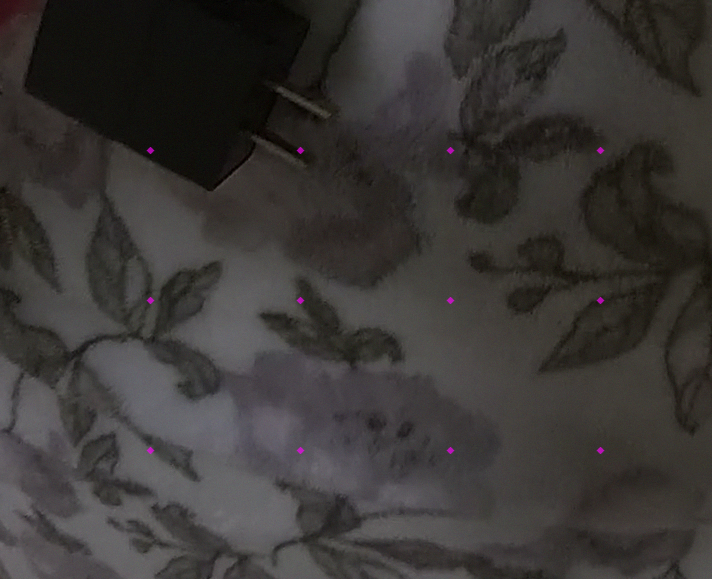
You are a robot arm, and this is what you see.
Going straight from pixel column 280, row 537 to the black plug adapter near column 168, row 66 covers 162mm.
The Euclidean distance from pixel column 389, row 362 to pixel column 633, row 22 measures 102mm.
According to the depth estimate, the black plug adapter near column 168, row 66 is 122mm from the camera.
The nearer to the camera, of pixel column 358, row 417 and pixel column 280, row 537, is pixel column 358, row 417.
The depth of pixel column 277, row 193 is 159mm.
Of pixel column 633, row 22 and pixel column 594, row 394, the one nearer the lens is pixel column 633, row 22.
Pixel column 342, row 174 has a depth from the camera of 152mm.
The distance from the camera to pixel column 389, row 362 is 173mm.
